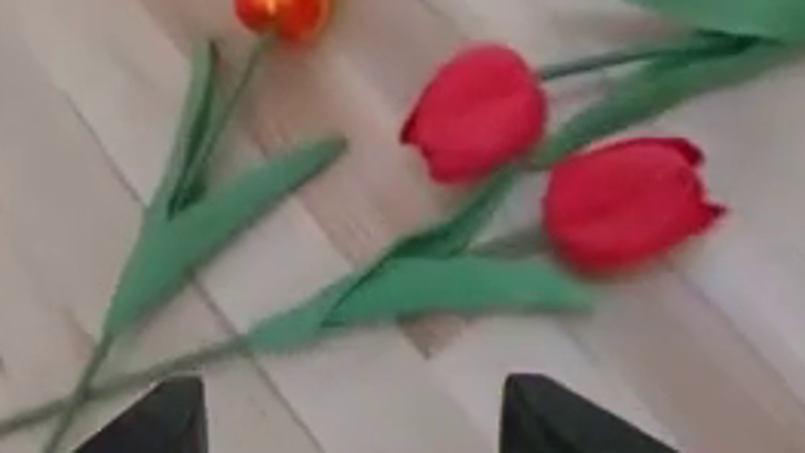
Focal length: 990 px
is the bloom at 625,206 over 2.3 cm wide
Yes
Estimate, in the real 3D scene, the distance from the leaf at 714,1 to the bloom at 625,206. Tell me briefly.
Around 7.4 cm, point to point.
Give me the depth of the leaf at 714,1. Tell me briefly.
It's roughly 30.3 cm from the lens.
